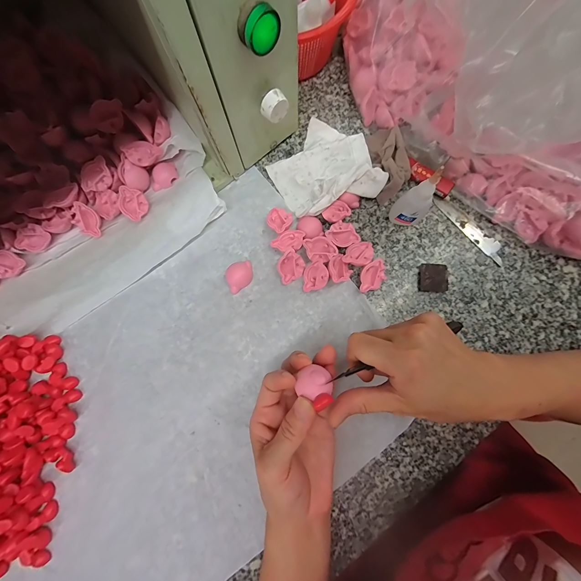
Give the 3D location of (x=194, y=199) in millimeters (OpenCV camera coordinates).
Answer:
(-108, -101, 307)

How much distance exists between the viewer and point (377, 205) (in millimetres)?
321

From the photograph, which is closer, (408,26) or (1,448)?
(1,448)

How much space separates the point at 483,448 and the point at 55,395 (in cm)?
49.0

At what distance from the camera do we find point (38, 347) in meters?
0.29

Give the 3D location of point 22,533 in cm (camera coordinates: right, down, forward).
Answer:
(-24.9, 22.6, 25.6)

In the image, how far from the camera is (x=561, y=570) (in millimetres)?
162

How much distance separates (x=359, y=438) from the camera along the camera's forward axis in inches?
10.85

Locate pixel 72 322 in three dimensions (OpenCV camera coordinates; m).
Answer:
(-0.242, 0.036, 0.305)

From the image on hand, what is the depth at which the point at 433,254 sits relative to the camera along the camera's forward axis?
1.016 ft

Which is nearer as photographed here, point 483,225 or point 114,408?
point 114,408

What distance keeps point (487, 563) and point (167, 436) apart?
282 millimetres

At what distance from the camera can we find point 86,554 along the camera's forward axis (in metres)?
0.27

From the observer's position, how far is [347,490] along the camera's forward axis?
270 millimetres

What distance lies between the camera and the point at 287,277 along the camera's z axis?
30.2 cm

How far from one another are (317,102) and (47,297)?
15.28 inches

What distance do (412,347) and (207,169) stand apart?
0.940 feet

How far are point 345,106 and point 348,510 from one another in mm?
452

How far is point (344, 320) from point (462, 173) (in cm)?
21.0

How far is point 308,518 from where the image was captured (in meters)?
0.21
